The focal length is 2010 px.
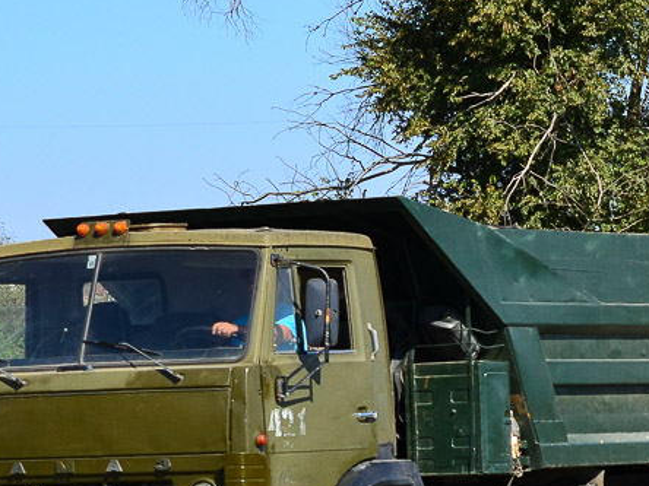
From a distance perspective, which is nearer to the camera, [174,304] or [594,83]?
[174,304]

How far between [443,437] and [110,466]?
2161 millimetres

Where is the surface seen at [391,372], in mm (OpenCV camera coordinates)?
(392, 769, 11885)

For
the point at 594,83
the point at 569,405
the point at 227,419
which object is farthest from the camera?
the point at 594,83

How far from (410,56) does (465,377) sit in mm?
14031

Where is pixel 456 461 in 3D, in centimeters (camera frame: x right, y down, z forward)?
(78, 130, 1189)

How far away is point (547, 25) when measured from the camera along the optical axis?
24.5m

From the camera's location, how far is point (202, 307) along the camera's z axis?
435 inches

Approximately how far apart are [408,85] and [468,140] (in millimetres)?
1085

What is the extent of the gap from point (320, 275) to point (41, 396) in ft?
5.33

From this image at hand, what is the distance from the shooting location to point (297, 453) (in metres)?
10.8

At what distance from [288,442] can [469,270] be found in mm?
1822

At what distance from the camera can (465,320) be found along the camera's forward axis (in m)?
12.1

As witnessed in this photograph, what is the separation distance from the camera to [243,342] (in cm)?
1082

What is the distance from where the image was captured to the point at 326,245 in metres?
11.5

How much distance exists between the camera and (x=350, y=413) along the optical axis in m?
11.3

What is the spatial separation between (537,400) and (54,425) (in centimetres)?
296

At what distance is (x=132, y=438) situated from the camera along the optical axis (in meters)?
10.7

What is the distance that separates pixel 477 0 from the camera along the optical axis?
80.4 ft

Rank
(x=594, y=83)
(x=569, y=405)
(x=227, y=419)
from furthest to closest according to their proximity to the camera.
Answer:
(x=594, y=83), (x=569, y=405), (x=227, y=419)

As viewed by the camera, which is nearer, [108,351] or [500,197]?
[108,351]

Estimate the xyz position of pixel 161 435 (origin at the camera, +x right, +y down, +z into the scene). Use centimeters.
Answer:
(-85, 101, 1068)

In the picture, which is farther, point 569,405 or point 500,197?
point 500,197
